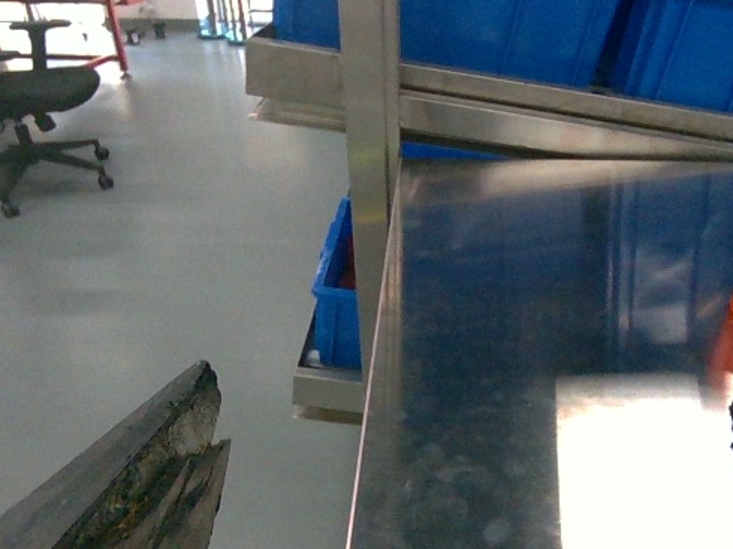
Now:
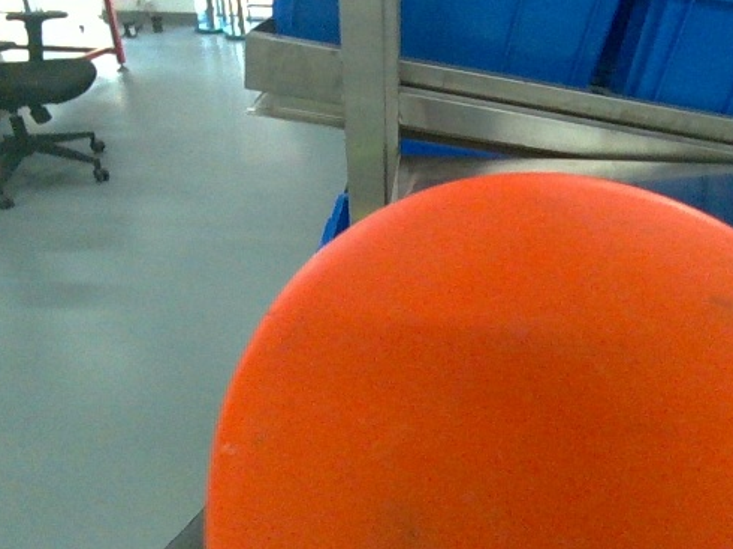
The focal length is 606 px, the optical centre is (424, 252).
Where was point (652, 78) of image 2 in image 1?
[653, 77]
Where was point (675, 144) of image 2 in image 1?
[677, 143]
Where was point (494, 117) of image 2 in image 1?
[495, 119]
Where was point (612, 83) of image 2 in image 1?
[613, 82]
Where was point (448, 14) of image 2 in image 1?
[447, 16]
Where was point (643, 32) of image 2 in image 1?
[643, 31]
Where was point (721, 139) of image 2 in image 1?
[723, 138]
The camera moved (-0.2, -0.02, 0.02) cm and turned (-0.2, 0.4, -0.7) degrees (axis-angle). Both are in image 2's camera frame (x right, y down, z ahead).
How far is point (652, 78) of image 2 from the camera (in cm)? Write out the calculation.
In image 1: (653, 77)
Lens distortion: small
Corrected for the turn = (653, 77) rotated by (0.2, -0.4, 0.7) degrees = (651, 78)
Shift in x = 651 - 652 = -1 px, too small to triangulate
Estimated depth ≈ 78.8 cm
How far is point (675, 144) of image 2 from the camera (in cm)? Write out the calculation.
In image 1: (677, 143)
Lens distortion: small
Corrected for the turn = (677, 143) rotated by (0.2, -0.4, 0.7) degrees = (674, 144)
Shift in x = 674 - 675 = -1 px, too small to triangulate
Estimated depth ≈ 76.0 cm
